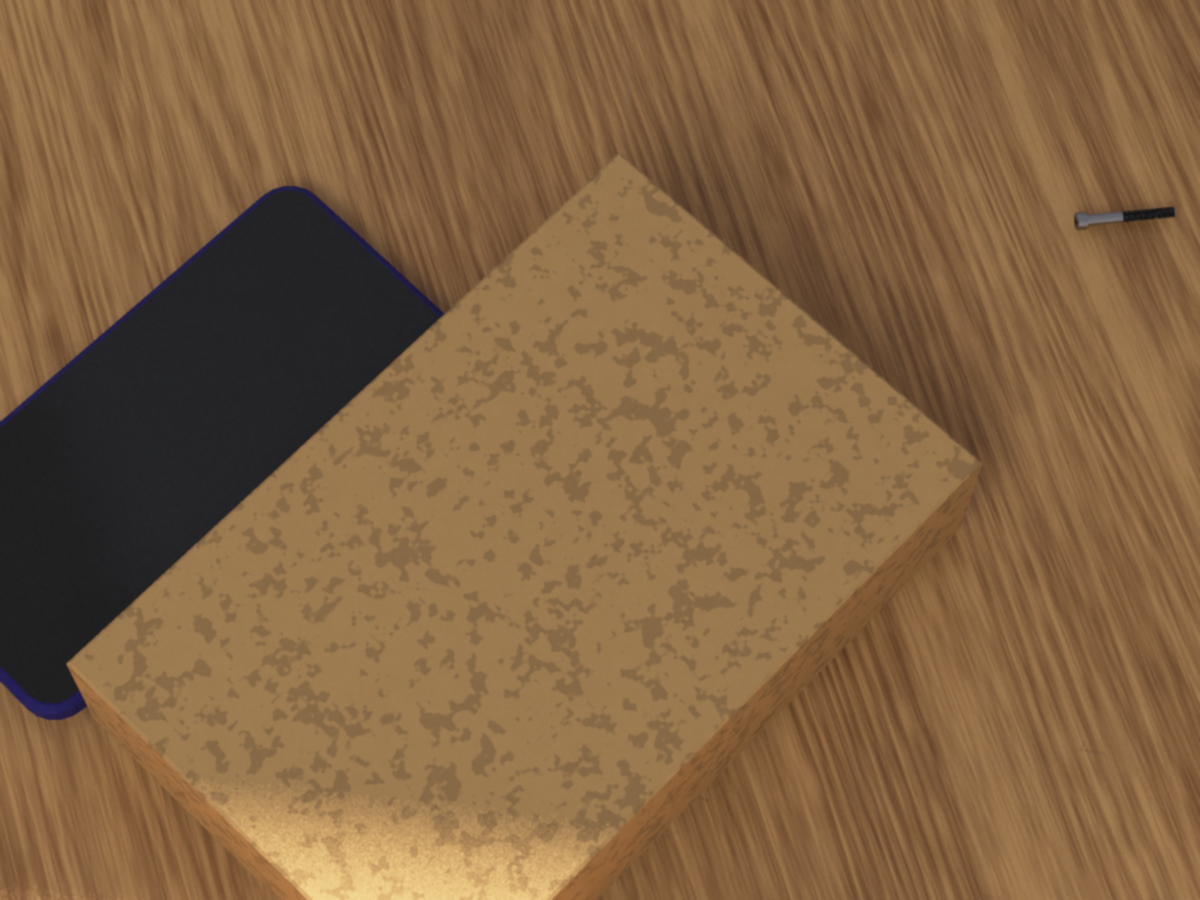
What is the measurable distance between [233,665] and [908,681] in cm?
16.4

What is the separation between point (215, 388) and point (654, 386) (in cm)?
11.5

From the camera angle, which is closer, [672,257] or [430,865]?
[430,865]

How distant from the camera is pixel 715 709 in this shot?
67.8cm

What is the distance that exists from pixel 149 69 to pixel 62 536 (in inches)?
5.30

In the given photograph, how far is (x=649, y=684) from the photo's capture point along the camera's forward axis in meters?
0.680

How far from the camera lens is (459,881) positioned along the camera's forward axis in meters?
0.662

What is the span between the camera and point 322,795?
2.196 ft

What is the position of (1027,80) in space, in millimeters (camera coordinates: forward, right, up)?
(790, 112, 97)

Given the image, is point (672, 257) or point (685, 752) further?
point (672, 257)

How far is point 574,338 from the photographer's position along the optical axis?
0.712 m

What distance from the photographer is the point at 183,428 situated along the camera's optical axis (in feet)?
2.435

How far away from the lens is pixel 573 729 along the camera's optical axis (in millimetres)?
676

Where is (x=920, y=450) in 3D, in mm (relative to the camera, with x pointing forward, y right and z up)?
(702, 75, 0)

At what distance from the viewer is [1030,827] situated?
71.4 centimetres

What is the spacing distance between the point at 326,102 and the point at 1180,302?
22.6 centimetres

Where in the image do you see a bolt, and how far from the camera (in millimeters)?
[1121, 217], 771 millimeters

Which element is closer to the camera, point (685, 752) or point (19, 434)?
point (685, 752)
